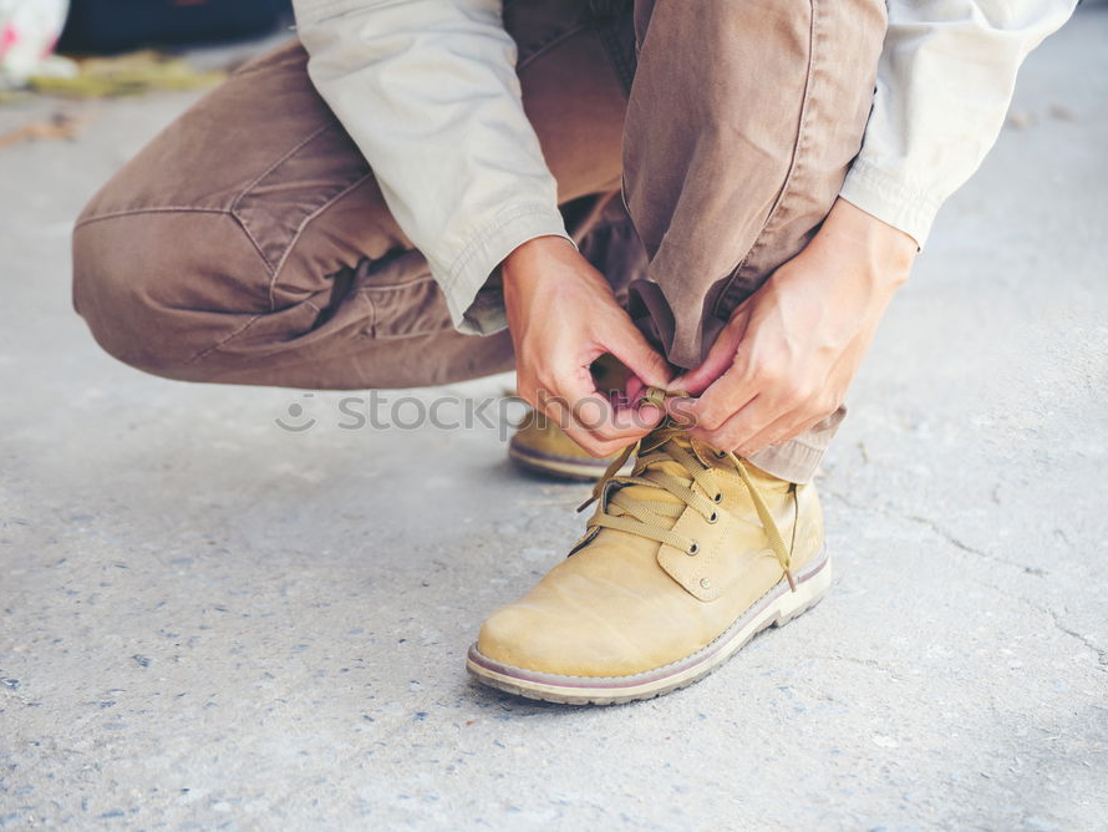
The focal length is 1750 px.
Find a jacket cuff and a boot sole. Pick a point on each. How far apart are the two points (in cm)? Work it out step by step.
Jacket cuff: at (484, 260), depth ≈ 115.5 cm
Boot sole: at (670, 673), depth ≈ 112.5 cm
Offset in the image plane ≈ 29.3 cm
Depth offset = 115.5 - 112.5 = 3.0 cm
Total distance = sqrt(offset in the image plane^2 + depth offset^2) = sqrt(29.3^2 + 3.0^2) = 29.5 cm
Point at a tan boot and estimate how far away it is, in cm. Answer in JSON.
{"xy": [660, 581], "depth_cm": 115.4}
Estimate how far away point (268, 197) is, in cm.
128.7
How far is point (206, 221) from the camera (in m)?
1.283
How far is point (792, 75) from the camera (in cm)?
102.9
